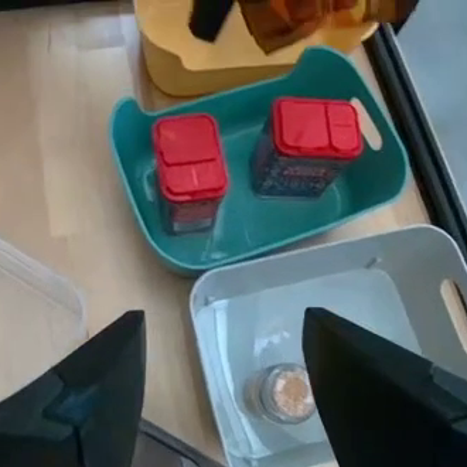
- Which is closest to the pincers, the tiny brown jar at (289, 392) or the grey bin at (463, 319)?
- The tiny brown jar.
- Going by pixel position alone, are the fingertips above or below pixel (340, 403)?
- Above.
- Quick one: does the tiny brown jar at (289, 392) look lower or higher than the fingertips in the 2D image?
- Lower.
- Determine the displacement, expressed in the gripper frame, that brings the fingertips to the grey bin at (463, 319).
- 0.201 m to the right / 0.106 m down / 0.202 m forward.
